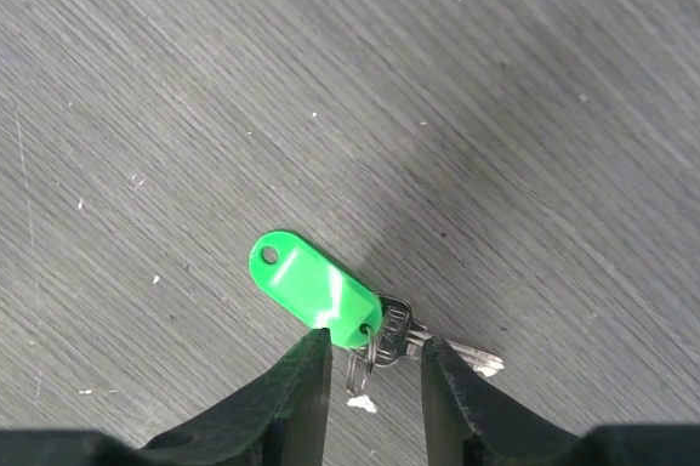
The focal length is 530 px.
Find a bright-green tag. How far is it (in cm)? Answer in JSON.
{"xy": [302, 280], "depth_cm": 17.0}
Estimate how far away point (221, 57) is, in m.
0.156
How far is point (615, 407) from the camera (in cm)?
17.5
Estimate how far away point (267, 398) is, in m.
0.097
